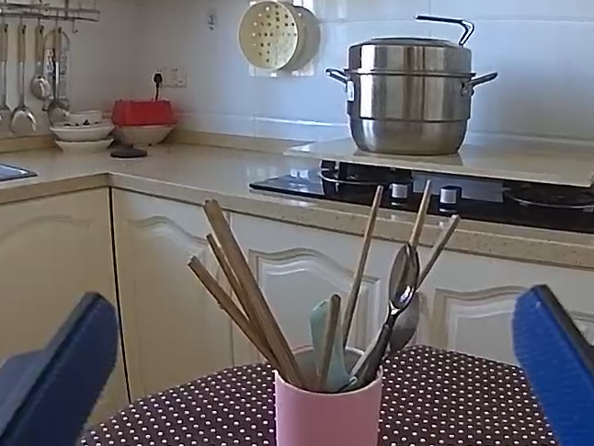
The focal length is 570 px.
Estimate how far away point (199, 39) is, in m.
1.943
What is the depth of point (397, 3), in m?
1.526
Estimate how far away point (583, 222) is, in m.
0.920
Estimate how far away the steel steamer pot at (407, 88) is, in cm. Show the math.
Physical size ≈ 28.9 cm
Edges: (349, 123), (472, 68)
Size in the image = √((472 - 349)² + (123 - 68)²) = 135 px
Depth = focal length · physical size / size in the image = 570 · 28.9 / 135 = 122.0 cm
